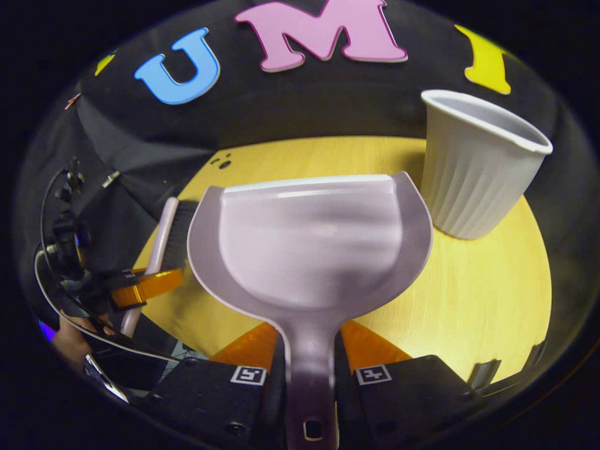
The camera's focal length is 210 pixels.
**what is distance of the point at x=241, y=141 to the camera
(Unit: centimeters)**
65.1 centimeters

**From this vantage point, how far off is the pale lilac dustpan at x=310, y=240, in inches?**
6.8 inches

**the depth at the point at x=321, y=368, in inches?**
3.2 inches

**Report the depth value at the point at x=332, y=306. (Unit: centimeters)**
14.3 centimeters

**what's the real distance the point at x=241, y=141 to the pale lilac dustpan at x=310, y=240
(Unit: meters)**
0.640 meters

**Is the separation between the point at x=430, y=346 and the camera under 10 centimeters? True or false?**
false

